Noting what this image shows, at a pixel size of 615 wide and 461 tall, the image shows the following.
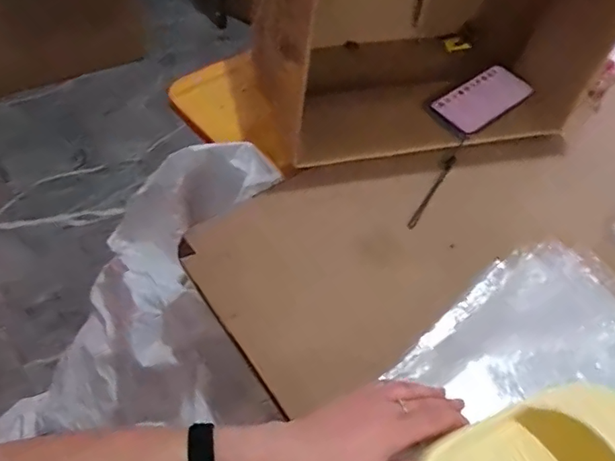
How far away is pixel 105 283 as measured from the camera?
81.4 cm

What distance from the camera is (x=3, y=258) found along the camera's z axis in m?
1.348

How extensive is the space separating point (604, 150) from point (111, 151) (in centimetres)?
139.8

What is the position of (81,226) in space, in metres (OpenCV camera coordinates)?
(-0.663, -0.011, 1.458)

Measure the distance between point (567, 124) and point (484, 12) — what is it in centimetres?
23.3

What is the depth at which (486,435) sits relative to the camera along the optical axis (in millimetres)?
455

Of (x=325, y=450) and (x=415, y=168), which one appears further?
(x=415, y=168)

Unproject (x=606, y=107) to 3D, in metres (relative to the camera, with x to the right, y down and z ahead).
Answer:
(0.489, -0.201, 0.868)

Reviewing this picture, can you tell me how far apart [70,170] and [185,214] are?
3.454 ft

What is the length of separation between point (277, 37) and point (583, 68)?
0.427 metres

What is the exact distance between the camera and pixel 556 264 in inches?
23.25

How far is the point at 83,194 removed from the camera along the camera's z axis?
152.5cm

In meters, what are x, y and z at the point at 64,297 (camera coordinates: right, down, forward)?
(-0.632, 0.174, 1.292)

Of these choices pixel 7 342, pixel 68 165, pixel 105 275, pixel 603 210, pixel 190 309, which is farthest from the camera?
pixel 68 165

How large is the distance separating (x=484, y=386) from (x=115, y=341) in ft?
1.745

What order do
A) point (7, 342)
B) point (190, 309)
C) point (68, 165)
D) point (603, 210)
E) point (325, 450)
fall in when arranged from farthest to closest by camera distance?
point (68, 165), point (7, 342), point (603, 210), point (190, 309), point (325, 450)

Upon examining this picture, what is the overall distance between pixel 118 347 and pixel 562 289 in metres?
0.610

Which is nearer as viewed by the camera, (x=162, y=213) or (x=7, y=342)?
(x=162, y=213)

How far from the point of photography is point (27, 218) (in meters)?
1.415

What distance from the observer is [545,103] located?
0.772 metres

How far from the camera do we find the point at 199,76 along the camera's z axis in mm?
786

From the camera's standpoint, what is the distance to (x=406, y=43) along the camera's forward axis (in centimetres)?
90.4

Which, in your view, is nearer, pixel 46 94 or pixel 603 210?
pixel 603 210
